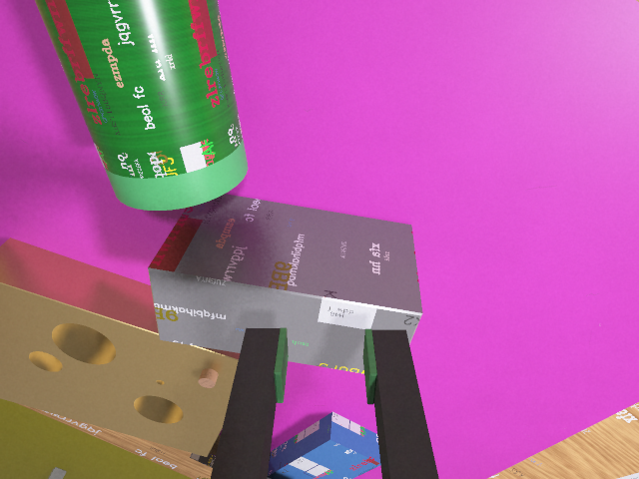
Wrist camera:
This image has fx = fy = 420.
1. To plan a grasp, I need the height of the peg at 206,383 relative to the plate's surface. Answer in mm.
7mm
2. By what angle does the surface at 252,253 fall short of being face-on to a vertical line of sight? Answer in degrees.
90 degrees
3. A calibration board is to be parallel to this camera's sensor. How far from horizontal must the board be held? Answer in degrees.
38 degrees
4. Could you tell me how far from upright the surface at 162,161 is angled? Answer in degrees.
74 degrees
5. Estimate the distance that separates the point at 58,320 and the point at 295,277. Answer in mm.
174mm
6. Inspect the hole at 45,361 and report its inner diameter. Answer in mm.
23mm
